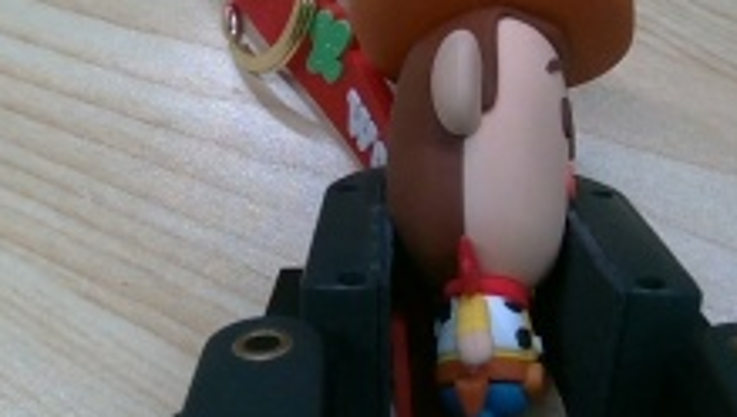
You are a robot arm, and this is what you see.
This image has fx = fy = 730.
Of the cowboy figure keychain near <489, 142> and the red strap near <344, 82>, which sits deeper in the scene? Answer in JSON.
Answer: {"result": "red strap"}
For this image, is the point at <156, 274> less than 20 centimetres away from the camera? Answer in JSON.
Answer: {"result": true}
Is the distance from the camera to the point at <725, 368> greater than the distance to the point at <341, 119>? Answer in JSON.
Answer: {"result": false}
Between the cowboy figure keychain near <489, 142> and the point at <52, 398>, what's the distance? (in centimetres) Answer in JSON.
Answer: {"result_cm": 7.4}
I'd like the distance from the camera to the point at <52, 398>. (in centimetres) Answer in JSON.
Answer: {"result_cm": 10.8}
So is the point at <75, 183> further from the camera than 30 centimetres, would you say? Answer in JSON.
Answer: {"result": false}
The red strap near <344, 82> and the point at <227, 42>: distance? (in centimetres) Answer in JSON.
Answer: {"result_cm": 4.1}
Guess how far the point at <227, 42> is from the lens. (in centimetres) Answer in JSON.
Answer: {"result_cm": 13.3}
